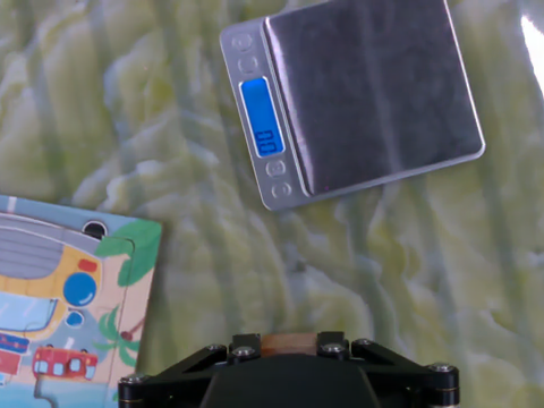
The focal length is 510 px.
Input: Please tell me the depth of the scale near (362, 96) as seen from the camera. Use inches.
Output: Approximately 11.2 inches
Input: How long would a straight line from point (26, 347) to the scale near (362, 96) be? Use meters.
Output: Approximately 0.237 meters
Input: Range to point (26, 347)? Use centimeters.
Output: Approximately 29.7 centimeters
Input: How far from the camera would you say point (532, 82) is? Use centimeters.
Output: Approximately 29.3 centimeters
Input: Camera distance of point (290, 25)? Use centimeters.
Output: Approximately 28.7 centimeters
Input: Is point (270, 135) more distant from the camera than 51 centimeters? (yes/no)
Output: No
